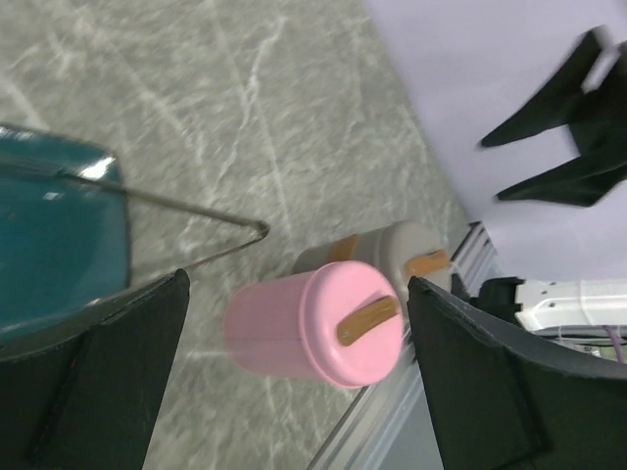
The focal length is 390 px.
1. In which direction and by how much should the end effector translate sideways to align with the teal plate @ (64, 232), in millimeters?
Left: 205 mm
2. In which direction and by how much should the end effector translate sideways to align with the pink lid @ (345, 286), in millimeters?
Right: 32 mm
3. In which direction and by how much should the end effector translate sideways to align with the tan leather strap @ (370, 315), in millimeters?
Right: 54 mm
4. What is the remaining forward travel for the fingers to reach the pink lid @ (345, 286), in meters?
0.09 m
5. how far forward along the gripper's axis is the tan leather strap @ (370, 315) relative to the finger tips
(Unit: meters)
0.07 m
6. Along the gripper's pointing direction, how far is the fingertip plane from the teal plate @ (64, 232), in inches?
5 in
